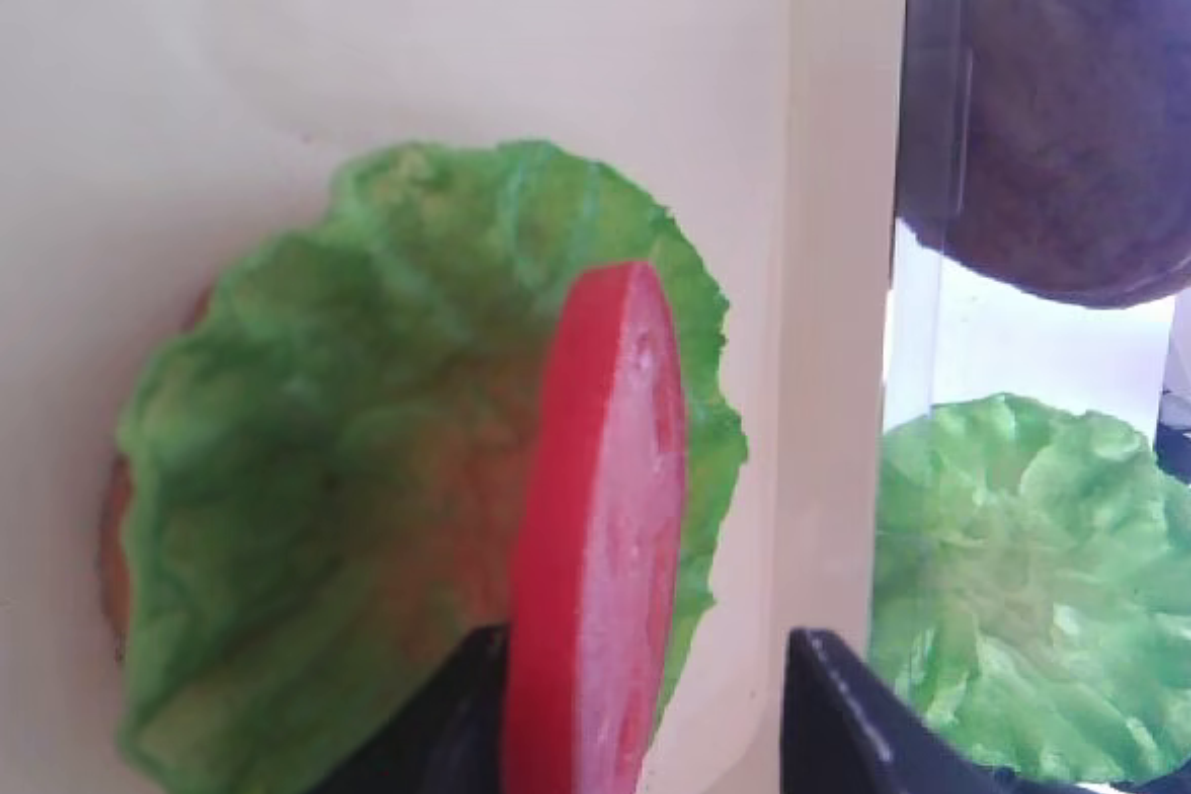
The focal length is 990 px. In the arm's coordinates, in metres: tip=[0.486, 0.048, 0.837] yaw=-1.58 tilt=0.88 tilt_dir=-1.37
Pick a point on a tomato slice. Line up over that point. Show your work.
Tomato slice: at (598, 608)
Spot straight below the gripper: (448, 596)
Error right in the image ≈ -0.016 m, after correcting for the viewing angle (in raw pixels, the point is right of the landing spot)
Error up in the image ≈ 0.014 m
Image right, in the arm's axes = (cos(yaw), sin(yaw)) = (cos(-1.58), sin(-1.58)) = (-0.009, -1.000)
Image up, in the arm's axes = (-sin(yaw), cos(yaw)) = (1.000, -0.009)
Move = error right * image right + error up * image up = -0.016 * (-0.009, -1.000) + 0.014 * (1.000, -0.009) = (0.014, 0.016) m
Target = tip + move = (0.486, 0.048) + (0.014, 0.016) = (0.500, 0.064) m
Length of the move = sqrt(0.014^2 + 0.016^2) = 0.021 m
Lined up before the move (within 0.02 m)? 0.021 >= 0.02, so no
